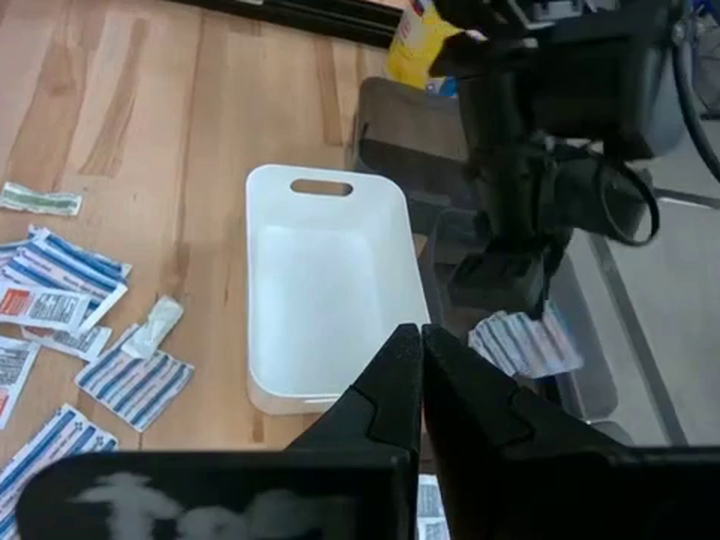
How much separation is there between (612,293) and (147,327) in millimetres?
1826

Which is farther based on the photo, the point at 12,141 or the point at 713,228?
the point at 713,228

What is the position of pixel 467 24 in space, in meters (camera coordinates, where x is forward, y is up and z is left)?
(0.274, 0.141, -0.062)

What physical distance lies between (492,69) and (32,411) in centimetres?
37.7

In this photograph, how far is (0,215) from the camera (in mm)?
409

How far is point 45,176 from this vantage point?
1.437 ft

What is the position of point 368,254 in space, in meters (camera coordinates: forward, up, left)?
(0.490, 0.016, -0.009)

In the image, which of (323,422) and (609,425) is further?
(609,425)

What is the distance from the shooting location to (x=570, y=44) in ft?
0.80

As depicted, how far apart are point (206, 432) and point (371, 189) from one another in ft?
0.80

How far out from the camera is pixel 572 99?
0.25 meters

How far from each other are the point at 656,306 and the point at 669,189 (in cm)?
77.6

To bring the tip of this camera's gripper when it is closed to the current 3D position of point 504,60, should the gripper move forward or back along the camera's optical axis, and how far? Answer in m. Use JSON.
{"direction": "forward", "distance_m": 0.161}

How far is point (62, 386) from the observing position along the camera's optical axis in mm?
359

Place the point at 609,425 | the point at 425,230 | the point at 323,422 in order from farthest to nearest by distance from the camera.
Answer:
the point at 425,230
the point at 609,425
the point at 323,422

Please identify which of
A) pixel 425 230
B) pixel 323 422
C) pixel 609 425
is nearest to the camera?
pixel 323 422

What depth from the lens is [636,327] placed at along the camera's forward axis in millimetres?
1757

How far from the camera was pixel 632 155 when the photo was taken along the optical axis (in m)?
0.25

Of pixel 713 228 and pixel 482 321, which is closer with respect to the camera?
pixel 482 321

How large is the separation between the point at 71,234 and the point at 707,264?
95.78 inches

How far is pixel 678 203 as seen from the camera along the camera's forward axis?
2.24 metres

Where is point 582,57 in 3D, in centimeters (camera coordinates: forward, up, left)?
(24.0, 10.8, -11.4)

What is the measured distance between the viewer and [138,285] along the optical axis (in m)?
0.41

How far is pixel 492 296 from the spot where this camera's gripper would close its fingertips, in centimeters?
19.2

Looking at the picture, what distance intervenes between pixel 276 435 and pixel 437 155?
1.251 ft

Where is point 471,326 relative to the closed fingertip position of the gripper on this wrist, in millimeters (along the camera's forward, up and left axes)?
(359, -36, -93)

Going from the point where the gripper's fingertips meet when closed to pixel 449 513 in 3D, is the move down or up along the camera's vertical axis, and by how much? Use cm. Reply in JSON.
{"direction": "down", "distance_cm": 2.4}
